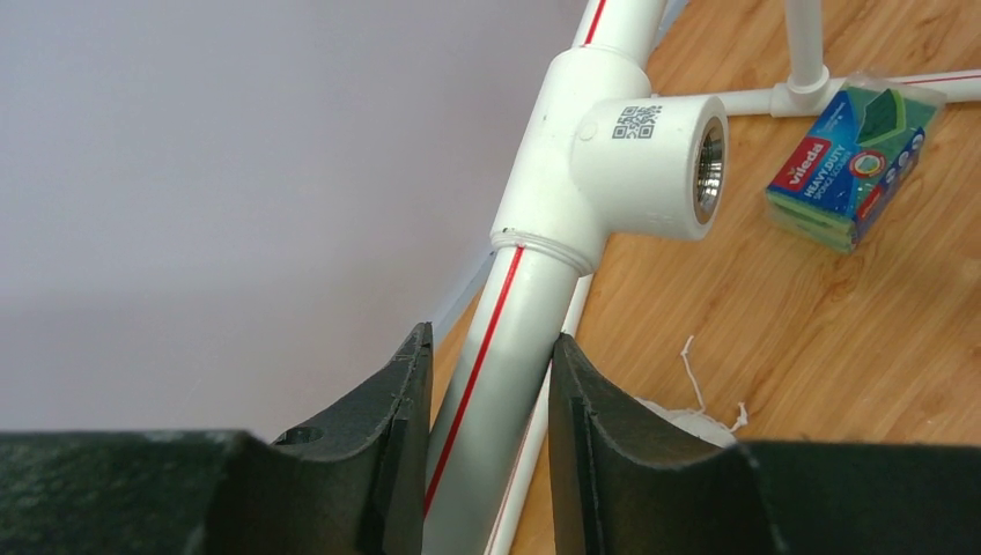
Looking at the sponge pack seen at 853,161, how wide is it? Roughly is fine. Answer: Probably around 9 centimeters.
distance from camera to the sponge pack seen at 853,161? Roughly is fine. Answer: About 41 centimeters from the camera.
